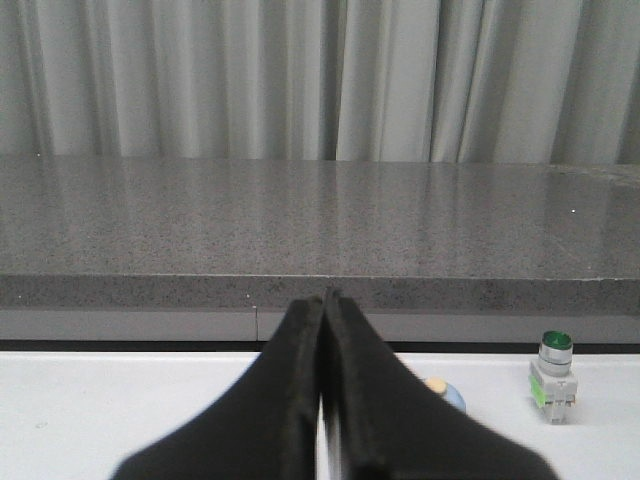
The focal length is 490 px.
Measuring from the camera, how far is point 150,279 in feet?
1.737

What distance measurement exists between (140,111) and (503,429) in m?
0.973

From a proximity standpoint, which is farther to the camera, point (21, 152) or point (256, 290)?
point (21, 152)

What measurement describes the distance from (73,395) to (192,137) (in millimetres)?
722

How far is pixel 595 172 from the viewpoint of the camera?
103.8cm

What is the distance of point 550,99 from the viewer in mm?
1123

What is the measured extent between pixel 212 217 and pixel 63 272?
9.06 inches

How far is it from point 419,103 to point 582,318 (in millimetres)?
651

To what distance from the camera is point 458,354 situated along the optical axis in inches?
22.28

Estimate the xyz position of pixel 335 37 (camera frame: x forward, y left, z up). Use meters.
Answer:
(1.078, -0.032, 0.395)

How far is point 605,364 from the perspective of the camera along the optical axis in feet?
1.799

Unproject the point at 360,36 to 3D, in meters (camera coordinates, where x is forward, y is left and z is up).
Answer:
(1.053, -0.085, 0.388)

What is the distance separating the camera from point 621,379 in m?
0.522

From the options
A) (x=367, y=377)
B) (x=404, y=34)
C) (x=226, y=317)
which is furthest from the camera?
(x=404, y=34)

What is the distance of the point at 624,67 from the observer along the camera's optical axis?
1114 mm

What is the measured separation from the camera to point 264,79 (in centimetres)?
108.3

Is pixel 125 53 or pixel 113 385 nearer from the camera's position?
pixel 113 385

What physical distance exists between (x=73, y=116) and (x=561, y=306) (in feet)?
3.445

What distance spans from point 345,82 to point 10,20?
73.1cm

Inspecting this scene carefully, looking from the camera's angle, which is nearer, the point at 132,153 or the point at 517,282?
the point at 517,282

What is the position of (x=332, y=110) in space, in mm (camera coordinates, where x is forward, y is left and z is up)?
(1122, -27, 245)

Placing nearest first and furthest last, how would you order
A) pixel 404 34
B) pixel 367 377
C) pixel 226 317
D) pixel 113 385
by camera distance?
pixel 367 377, pixel 113 385, pixel 226 317, pixel 404 34

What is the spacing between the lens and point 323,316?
0.114 m
